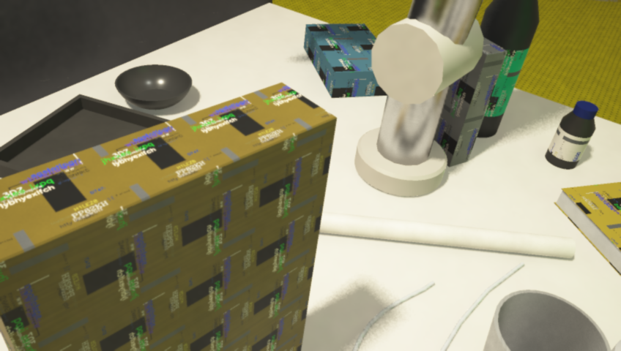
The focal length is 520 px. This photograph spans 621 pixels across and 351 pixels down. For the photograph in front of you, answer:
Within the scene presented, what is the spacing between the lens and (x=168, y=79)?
845 mm

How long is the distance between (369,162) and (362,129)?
136mm

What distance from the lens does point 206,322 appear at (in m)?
0.32

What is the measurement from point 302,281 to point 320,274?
0.20 metres

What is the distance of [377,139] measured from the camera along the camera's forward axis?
720 mm

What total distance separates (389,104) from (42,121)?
46.7 cm

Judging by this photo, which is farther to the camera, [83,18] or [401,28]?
[83,18]

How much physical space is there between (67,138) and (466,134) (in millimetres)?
553

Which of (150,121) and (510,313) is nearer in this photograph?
(510,313)

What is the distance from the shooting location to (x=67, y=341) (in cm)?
24.6

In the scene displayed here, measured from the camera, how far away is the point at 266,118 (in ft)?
0.96

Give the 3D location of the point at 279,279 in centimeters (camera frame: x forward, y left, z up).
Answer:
(35.8, 2.1, -7.2)

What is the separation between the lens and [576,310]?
0.42 m

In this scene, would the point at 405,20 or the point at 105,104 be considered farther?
the point at 105,104

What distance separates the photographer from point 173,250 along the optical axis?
0.869 feet

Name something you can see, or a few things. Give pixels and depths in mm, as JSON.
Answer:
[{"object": "bottle", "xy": [572, 136], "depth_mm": 752}, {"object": "box", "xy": [343, 58], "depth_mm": 891}, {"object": "hammer", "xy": [447, 235], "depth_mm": 614}, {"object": "bowl", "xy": [154, 85], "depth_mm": 841}]

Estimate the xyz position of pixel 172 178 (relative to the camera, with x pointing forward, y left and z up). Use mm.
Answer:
(246, 65, -1)

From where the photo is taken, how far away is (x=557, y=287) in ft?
1.96
